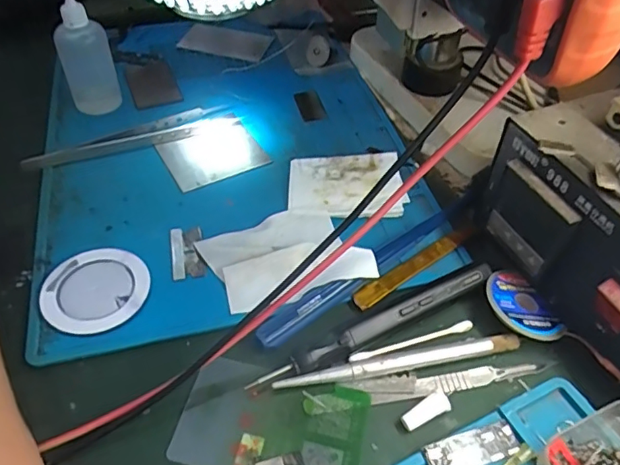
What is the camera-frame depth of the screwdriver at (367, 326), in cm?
27.6
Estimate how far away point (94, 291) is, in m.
0.291
